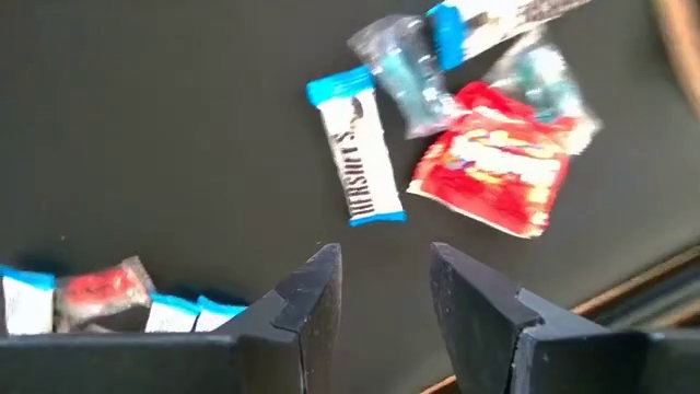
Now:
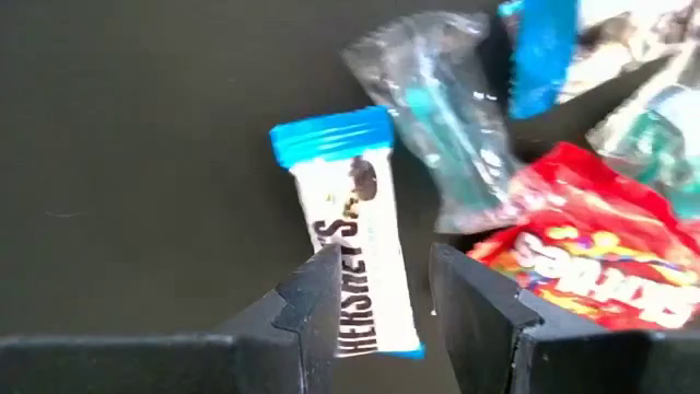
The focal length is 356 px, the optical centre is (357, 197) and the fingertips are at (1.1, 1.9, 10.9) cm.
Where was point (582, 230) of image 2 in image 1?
[488, 130]
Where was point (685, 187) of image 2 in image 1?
[544, 103]
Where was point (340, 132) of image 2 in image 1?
[345, 82]
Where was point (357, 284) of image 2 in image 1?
[356, 169]
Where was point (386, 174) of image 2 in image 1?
[373, 104]
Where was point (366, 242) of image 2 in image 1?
[360, 142]
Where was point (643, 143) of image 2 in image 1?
[517, 79]
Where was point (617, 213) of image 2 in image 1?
[506, 119]
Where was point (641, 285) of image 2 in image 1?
[522, 160]
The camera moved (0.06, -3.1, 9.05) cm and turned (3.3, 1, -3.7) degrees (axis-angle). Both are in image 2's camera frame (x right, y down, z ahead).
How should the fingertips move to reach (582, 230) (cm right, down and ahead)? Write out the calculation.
Match in image 1: (488, 130)
Lens distortion: small
Without the rotation = (488, 130) rotated by (-3.3, -1, 3.7) degrees = (483, 160)
Shift in x = 483 - 582 = -99 px
Pixels from centre = 483 - 357 = 126 px
Depth = (focal length · move right - pixels from centre · move ahead) / shift = (356 · 0.06 - 126 · 9.05) / (-99) = (21.36 - 1140.3) / (-99) = -1118.94 / (-99) = 11.3 cm
Right of the camera = (x - centre x) · depth / focal length = (582 - 357) · 11.3 / 356 = 7.1 cm
Down from the camera = (y - centre y) · depth / focal length = (230 - 197) · 11.3 / 356 = 1.0 cm
Offset = (right, down, depth) - fingertips = (7.1, 1.0, 11.3) - (1.1, 1.9, 10.9) = (6.0, -0.9, 0.4) cm
Is that point where the fingertips would close? no
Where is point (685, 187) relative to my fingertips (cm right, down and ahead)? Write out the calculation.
Match in image 1: (544, 103)
Lens distortion: small
Without the rotation = (544, 103) rotated by (-3.3, -1, 3.7) degrees = (539, 137)
Shift in x = 539 - 685 = -146 px
Pixels from centre = 539 - 357 = 182 px
Depth = (focal length · move right - pixels from centre · move ahead) / shift = (356 · 0.06 - 182 · 9.05) / (-146) = (21.36 - 1647.1) / (-146) = -1625.74 / (-146) = 11.1 cm
Right of the camera ≈ 10.4 cm
Down from the camera ≈ -0.3 cm
Offset = (right, down, depth) - fingertips = (10.4, -0.3, 11.1) - (1.1, 1.9, 10.9) = (9.3, -2.2, 0.2) cm
Is that point where the fingertips would close? no
